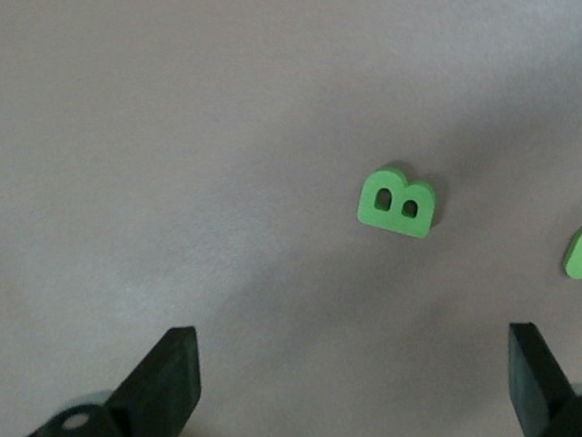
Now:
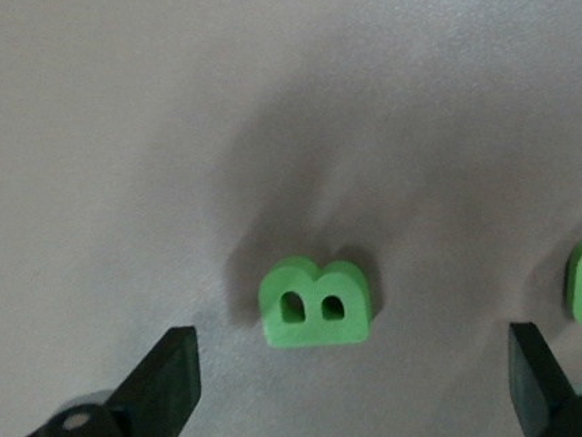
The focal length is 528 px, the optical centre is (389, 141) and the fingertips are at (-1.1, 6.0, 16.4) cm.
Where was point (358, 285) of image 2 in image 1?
[431, 199]
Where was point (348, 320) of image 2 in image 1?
[417, 219]
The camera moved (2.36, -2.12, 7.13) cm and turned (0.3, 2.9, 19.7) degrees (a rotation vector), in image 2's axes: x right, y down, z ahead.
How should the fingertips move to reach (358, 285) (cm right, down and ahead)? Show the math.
Same point in image 1: (431, 199)
Lens distortion: small
Corrected for the turn = (431, 199) rotated by (-0.3, -2.9, -19.7) degrees = (422, 189)
Disparity in y = 189 − 285 = -96 px
Pixels from centre = 189 − 141 = 48 px
Depth = (focal length × move down − pixels from centre × move ahead) / disparity = (528 × (-2.12) − 48 × 7.13) / (-96) = (-1119.36 − 342.24) / (-96) = -1461.6 / (-96) = 15.2 cm
Right of the camera = (x − centre x) × depth / focal length = (358 − 389) × 15.2 / 528 = -0.9 cm
Down from the camera = (y − centre y) × depth / focal length = (285 − 141) × 15.2 / 528 = 4.1 cm
Offset = (right, down, depth) − fingertips = (-0.9, 4.1, 15.2) − (-1.1, 6.0, 16.4) = (0.2, -1.9, -1.2) cm
Between the fingers? no
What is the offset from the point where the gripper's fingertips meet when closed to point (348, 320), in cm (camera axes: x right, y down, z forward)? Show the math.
Same point in image 1: (417, 219)
Lens distortion: small
Corrected for the turn = (417, 219) rotated by (-0.3, -2.9, -19.7) degrees = (416, 212)
Disparity in y = 212 − 320 = -108 px
Pixels from centre = 212 − 141 = 71 px
Depth = (focal length × move down − pixels from centre × move ahead) / disparity = (528 × (-2.12) − 71 × 7.13) / (-108) = (-1119.36 − 506.23) / (-108) = -1625.59 / (-108) = 15.1 cm
Right of the camera = (x − centre x) × depth / focal length = (348 − 389) × 15.1 / 528 = -1.2 cm
Down from the camera = (y − centre y) × depth / focal length = (320 − 141) × 15.1 / 528 = 5.1 cm
Offset = (right, down, depth) − fingertips = (-1.2, 5.1, 15.1) − (-1.1, 6.0, 16.4) = (-0.1, -0.9, -1.3) cm
Between the fingers? yes
